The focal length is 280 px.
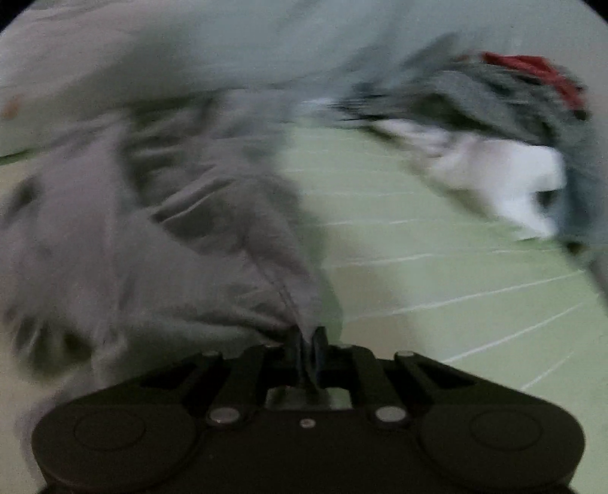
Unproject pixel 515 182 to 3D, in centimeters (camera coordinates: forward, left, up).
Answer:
(22.6, -21.1, 8.4)

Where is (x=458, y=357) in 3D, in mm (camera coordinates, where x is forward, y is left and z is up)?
(180, -108, -69)

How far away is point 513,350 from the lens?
188 millimetres

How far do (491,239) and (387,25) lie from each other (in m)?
0.356

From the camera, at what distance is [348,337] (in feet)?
0.594

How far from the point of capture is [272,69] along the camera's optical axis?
348 millimetres

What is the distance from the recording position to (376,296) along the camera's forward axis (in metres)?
0.206

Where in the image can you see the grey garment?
(152, 236)

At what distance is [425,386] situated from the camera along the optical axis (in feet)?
0.210

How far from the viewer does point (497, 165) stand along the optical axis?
22.9 cm

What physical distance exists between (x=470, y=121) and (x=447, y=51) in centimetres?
23.8

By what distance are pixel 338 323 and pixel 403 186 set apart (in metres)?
0.209

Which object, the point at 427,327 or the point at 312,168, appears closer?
the point at 427,327

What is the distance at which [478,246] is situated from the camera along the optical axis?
268 millimetres

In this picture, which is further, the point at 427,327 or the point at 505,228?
the point at 505,228

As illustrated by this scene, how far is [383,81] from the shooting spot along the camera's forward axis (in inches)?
16.29

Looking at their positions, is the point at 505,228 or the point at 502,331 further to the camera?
the point at 505,228

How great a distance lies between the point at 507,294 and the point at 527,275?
61 millimetres
